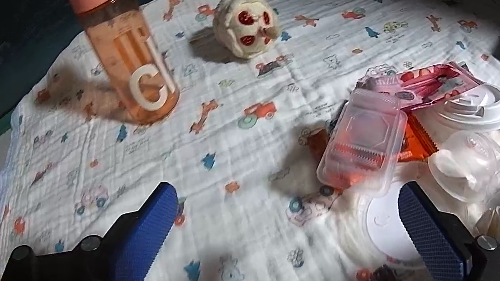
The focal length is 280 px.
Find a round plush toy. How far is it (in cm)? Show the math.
Location: (246, 25)
Endpoints: (225, 45), (264, 1)
Size in the image = √((264 - 225)² + (45 - 1)²) = 59 px
Actual size ≈ 7.9 cm
Distance = focal length · actual size / size in the image = 280 · 7.9 / 59 = 37.5 cm
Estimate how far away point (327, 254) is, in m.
0.196
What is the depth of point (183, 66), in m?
0.399
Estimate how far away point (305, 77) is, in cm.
34.5
